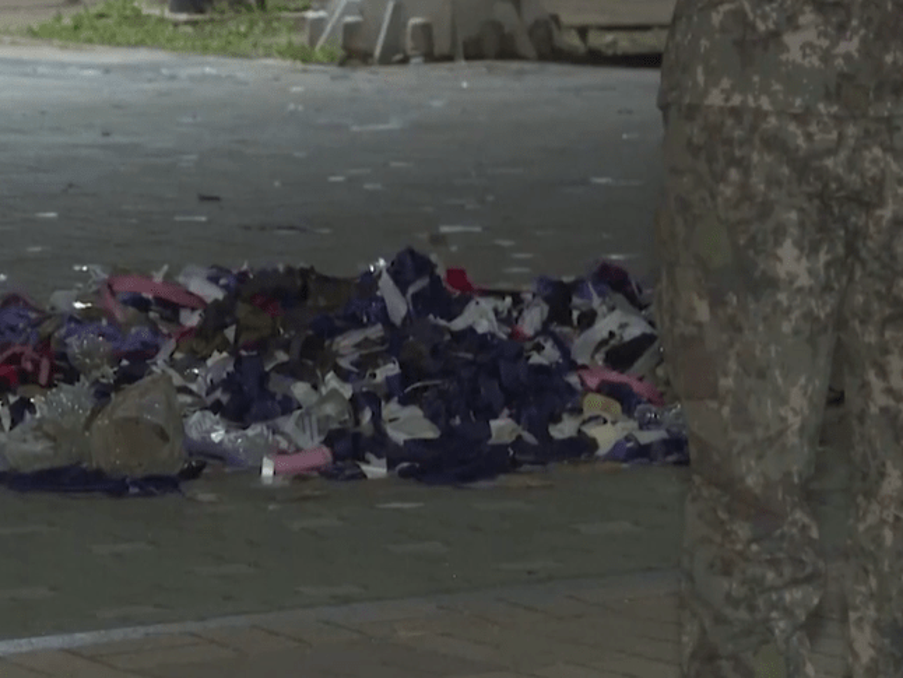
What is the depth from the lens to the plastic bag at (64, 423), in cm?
1362.5
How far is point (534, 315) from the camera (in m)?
15.461
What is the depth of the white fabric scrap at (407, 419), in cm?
1382.0
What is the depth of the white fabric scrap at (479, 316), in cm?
1516.4
